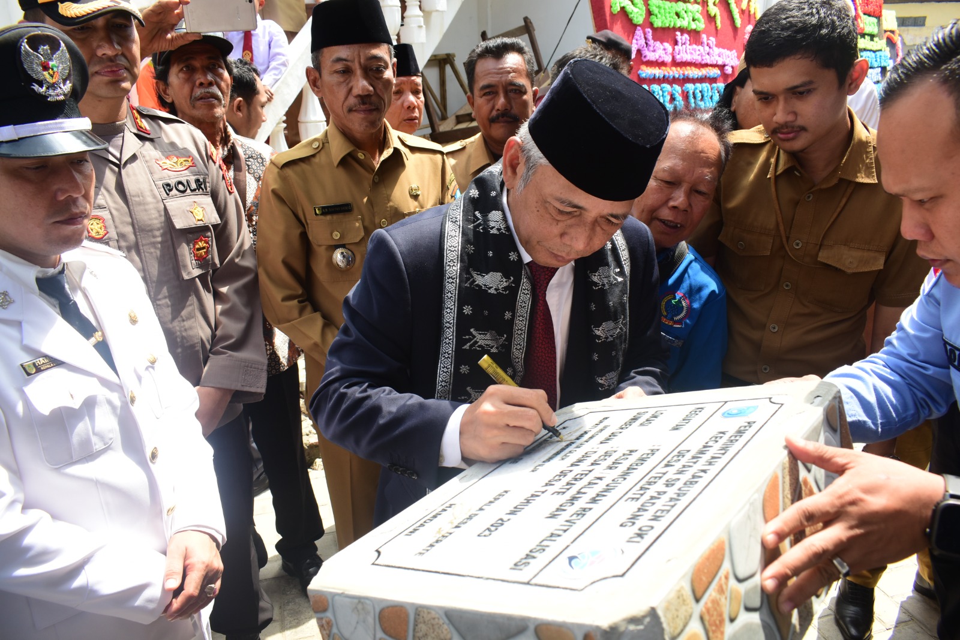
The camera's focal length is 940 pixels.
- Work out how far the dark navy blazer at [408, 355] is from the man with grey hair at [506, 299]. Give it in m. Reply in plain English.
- Roughly 0.16m.
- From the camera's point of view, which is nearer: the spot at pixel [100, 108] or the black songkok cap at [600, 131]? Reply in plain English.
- It looks like the black songkok cap at [600, 131] is nearer.
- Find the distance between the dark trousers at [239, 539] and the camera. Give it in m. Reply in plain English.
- I'd estimate 1.86m.
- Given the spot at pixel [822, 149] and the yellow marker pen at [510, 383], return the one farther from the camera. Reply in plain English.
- Farther: the spot at pixel [822, 149]
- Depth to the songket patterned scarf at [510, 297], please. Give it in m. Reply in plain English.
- 1.34m, roughly.
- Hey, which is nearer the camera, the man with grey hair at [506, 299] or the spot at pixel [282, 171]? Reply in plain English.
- I'd say the man with grey hair at [506, 299].
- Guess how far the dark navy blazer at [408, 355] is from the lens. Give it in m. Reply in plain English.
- Around 1.35m.
